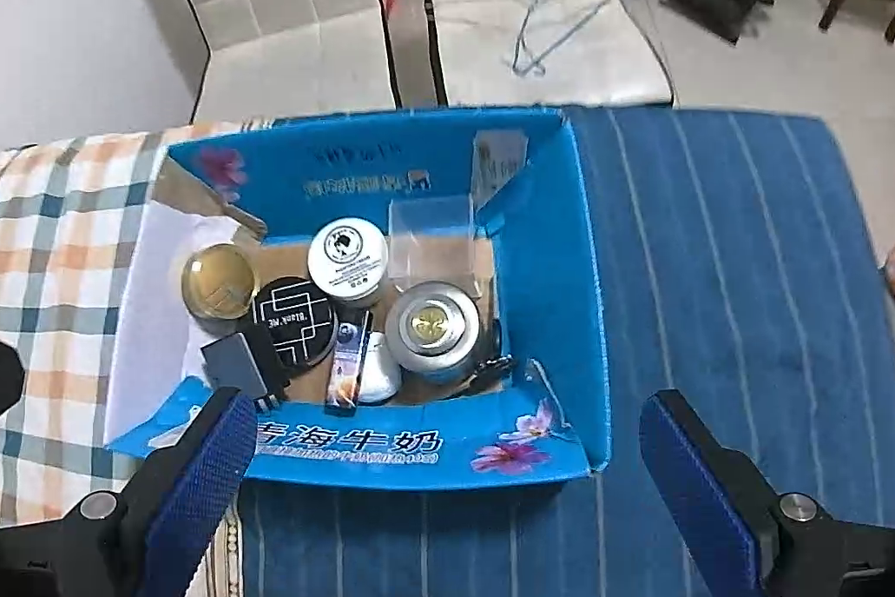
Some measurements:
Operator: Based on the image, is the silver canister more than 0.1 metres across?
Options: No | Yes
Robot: No
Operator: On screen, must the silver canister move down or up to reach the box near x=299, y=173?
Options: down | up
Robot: up
